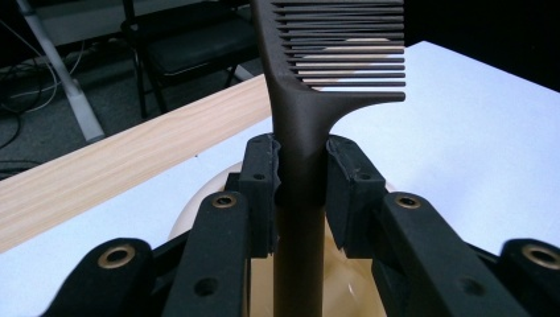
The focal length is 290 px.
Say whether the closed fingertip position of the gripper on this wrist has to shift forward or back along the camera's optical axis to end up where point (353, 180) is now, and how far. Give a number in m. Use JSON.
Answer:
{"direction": "back", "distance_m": 0.032}

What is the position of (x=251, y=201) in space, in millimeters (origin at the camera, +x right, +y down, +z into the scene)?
(-8, 12, 80)

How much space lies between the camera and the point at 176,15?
1.006 m

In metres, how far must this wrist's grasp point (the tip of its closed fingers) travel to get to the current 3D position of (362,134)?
0.189

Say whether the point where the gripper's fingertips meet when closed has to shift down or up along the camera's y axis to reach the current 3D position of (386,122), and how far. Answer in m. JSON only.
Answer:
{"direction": "up", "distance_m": 0.040}

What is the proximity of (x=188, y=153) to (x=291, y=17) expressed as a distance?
212 mm

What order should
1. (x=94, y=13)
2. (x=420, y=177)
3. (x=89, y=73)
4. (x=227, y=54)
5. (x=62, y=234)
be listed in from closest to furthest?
(x=62, y=234), (x=420, y=177), (x=227, y=54), (x=94, y=13), (x=89, y=73)

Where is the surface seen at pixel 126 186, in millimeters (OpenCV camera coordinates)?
(-137, 25, 255)

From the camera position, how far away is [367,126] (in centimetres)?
29.3

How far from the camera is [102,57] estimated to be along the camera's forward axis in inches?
64.78

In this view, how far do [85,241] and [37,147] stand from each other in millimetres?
1283

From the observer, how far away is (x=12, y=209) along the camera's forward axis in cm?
23.6

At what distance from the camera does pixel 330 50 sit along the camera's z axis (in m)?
0.102

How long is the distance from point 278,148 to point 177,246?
0.046 meters

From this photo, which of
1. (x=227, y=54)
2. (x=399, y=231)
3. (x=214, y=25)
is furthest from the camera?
(x=214, y=25)

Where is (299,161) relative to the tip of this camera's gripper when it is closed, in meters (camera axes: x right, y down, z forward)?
(-0.003, -0.001, -0.010)

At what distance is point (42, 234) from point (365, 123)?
28.7 centimetres

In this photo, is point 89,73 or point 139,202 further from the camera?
point 89,73

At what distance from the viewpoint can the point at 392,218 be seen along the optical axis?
6.9 centimetres

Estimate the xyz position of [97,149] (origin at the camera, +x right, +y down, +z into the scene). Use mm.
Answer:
(-183, -9, 284)

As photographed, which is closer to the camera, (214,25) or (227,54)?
(227,54)

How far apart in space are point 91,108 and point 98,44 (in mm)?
527

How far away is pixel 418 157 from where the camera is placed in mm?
265

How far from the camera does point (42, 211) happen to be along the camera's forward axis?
0.771 ft

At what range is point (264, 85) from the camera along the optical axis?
1.240ft

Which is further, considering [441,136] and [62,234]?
[441,136]

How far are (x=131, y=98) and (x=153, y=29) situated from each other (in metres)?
0.593
